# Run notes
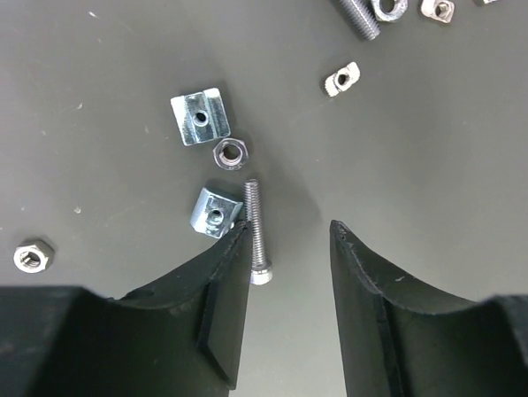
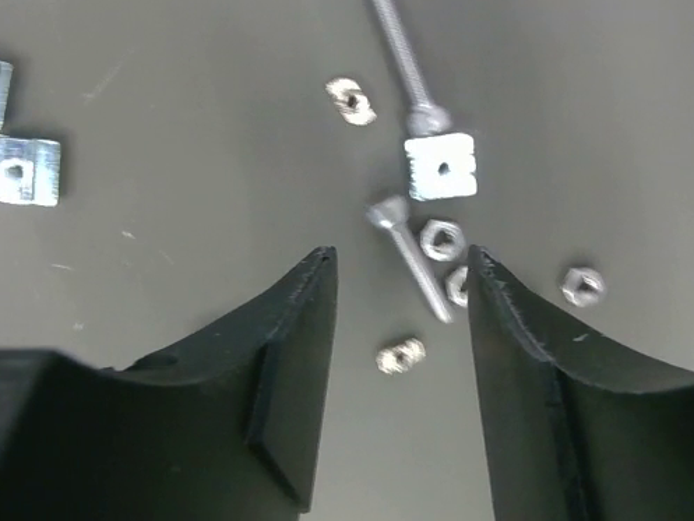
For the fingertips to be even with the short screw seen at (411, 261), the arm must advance 1.8 cm.
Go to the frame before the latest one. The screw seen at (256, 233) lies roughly 1.8 cm from the fingertips.
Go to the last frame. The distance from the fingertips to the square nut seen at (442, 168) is 4.1 cm.
